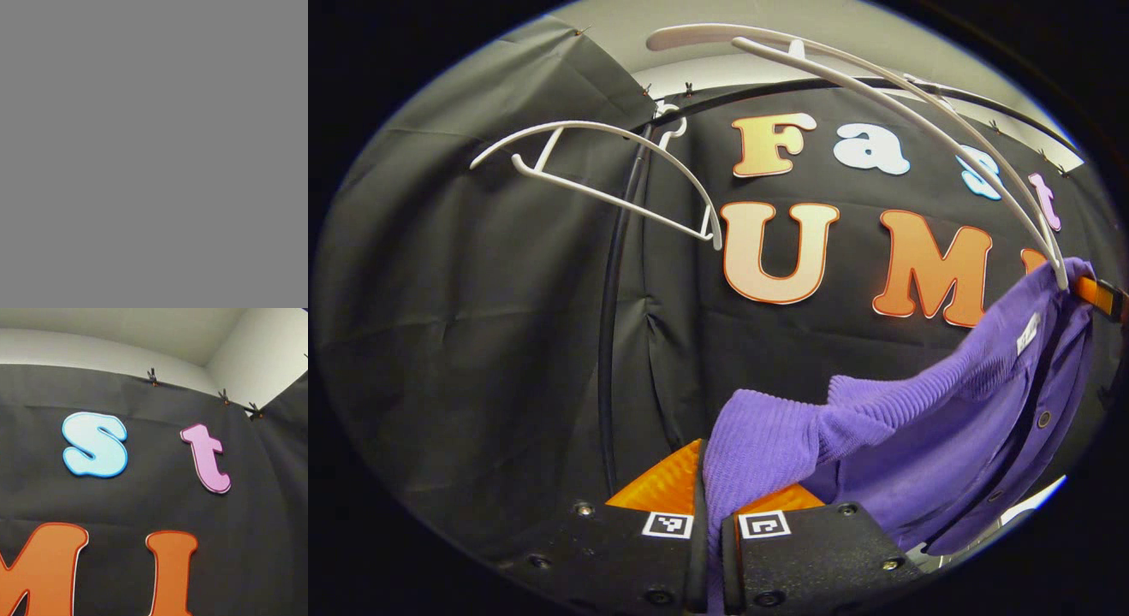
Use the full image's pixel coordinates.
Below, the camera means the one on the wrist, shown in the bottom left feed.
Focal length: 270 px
distance from camera to the surface at column 40, row 556?
=> 53.5 centimetres.
what's the real distance the surface at column 92, row 458 to the surface at column 40, row 556
=> 34.0 centimetres.
Can you tell how far the surface at column 221, row 604 is from the camera?
=> 69.1 centimetres.
How far is the surface at column 68, row 440 from the surface at column 118, row 465?
=> 16.4 centimetres.
